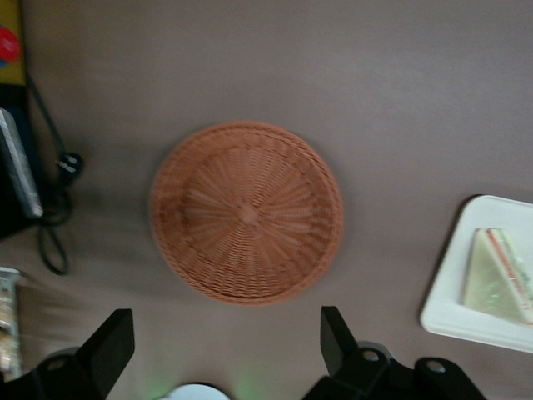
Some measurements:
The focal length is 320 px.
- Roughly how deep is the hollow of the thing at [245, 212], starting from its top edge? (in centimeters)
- 4.2 cm
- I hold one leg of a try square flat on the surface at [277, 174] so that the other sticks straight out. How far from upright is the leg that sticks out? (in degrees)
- 2 degrees
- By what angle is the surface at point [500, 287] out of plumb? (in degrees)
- 86 degrees
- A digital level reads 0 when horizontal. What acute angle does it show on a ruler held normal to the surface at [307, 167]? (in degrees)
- 35 degrees
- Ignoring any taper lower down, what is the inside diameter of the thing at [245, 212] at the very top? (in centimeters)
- 27.5 cm
